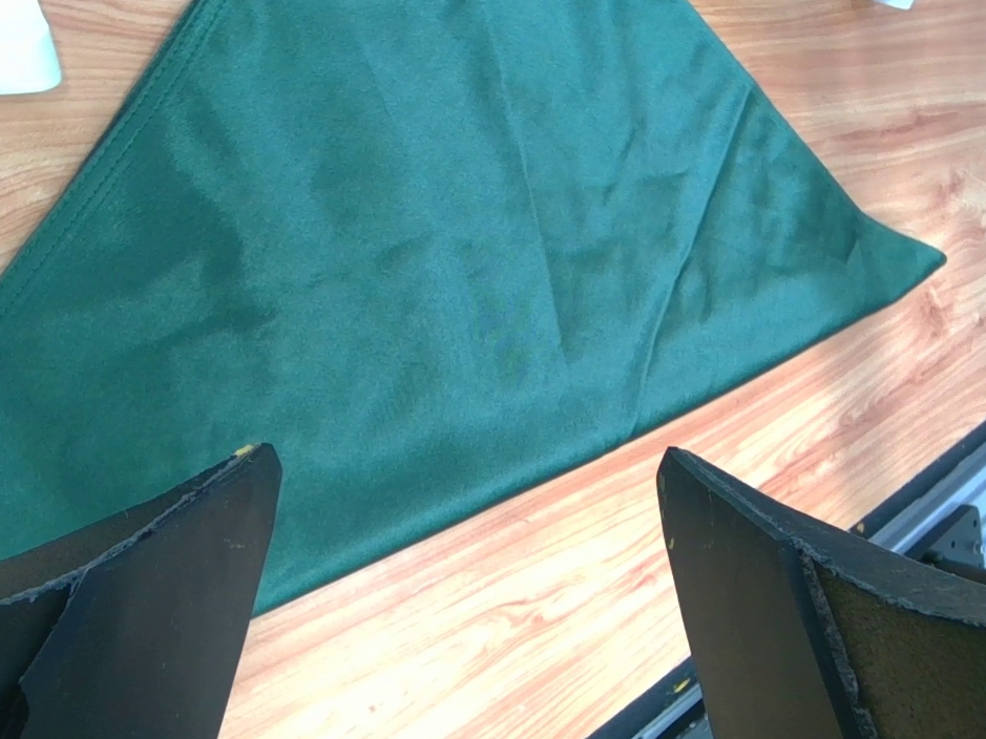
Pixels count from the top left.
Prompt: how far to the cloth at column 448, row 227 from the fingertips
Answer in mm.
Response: Approximately 159 millimeters.

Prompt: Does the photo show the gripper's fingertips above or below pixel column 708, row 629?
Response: Above.

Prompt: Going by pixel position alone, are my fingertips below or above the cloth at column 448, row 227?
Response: Below.

